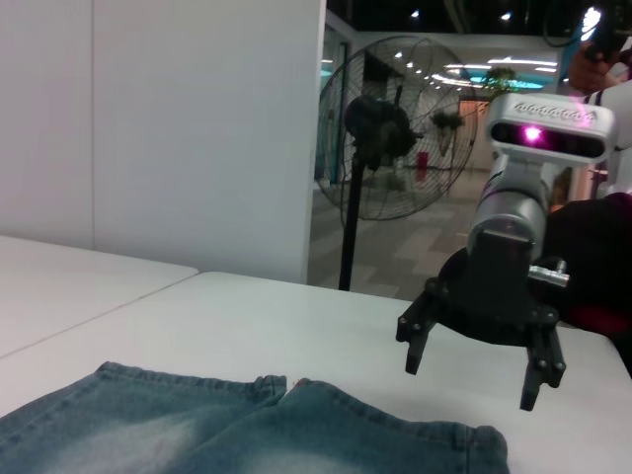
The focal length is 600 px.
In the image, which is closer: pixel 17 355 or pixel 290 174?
pixel 17 355

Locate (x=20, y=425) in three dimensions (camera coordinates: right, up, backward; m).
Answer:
(-0.209, -0.134, -0.439)

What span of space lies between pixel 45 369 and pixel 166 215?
0.471m

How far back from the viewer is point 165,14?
36.43 inches

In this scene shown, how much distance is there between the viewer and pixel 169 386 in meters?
0.518

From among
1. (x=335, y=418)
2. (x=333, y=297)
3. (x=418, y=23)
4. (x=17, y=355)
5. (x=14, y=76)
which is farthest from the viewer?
(x=418, y=23)

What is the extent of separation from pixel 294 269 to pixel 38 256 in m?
0.404

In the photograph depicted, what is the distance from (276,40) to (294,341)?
468 millimetres

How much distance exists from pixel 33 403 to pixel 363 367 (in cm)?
30.0

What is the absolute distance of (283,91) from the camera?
90.7 cm

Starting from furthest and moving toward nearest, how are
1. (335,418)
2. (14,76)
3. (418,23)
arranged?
(418,23) → (14,76) → (335,418)

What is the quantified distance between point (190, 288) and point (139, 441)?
0.409 m

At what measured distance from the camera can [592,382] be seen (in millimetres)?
609

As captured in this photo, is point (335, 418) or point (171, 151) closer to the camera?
point (335, 418)

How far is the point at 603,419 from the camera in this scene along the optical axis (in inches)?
20.88

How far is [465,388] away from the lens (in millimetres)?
572

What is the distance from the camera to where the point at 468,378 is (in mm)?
596

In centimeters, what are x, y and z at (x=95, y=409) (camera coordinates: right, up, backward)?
(-16.6, -13.2, -47.2)

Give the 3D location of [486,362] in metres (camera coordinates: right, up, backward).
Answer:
(0.187, -0.131, -0.641)

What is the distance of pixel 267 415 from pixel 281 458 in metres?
0.051

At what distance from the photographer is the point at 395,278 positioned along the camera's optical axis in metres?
3.096

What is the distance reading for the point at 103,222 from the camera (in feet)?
3.363

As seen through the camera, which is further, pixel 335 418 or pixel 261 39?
pixel 261 39
